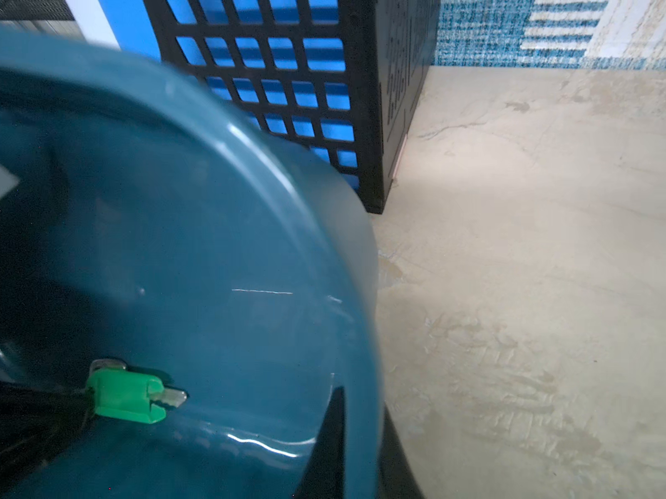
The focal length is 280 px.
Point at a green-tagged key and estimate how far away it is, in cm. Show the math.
Position in the image: (126, 392)
Endpoints: (86, 382), (180, 404)
Size in pixels = √((180 − 86)² + (404 − 382)²) = 97 px
Physical size ≈ 4.4 cm
Depth = focal length × physical size / size in pixels = 280 × 4.4 / 97 = 12.7 cm
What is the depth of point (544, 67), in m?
0.343
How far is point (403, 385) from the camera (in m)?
0.163
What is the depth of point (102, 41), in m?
0.219
